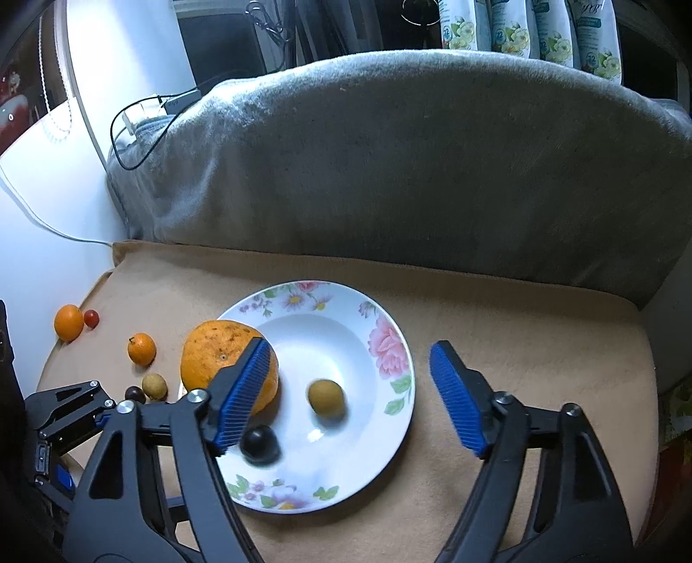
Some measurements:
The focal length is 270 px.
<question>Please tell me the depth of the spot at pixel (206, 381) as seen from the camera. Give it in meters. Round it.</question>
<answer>0.14 m</answer>
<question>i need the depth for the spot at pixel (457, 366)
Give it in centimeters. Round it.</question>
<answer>9 cm</answer>
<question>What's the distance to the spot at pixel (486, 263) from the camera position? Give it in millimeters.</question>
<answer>201 mm</answer>
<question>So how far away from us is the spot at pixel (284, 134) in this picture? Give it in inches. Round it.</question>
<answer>7 in</answer>
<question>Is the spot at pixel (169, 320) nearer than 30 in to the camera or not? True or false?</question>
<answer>true</answer>
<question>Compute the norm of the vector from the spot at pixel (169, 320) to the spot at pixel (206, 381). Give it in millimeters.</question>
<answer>183 mm</answer>
